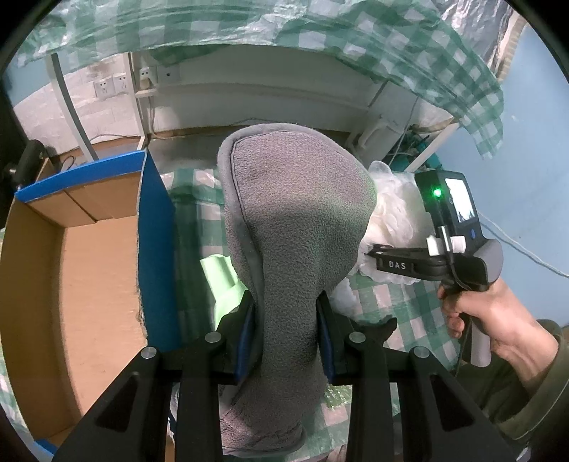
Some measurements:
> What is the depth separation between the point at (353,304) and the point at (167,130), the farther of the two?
427 millimetres behind.
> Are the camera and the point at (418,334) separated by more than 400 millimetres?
nope
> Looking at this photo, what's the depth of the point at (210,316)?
I'd estimate 211 millimetres.
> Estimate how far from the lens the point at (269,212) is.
The point at (269,212) sits about 98 millimetres away.
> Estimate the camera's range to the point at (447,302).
Its depth is about 158 millimetres.
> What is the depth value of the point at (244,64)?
That's 520 millimetres.
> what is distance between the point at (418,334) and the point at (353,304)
Around 137 millimetres.
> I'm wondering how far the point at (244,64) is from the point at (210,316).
Estimated: 709 millimetres.
